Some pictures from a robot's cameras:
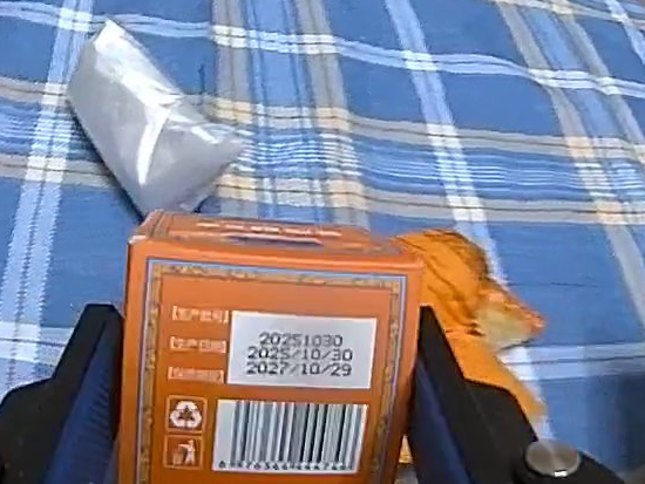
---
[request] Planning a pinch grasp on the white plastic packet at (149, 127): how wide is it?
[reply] 3.3cm.
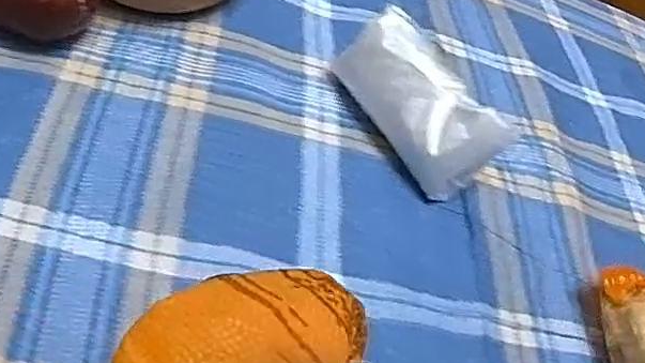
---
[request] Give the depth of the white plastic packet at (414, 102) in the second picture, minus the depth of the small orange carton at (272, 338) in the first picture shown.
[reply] 11.4cm.
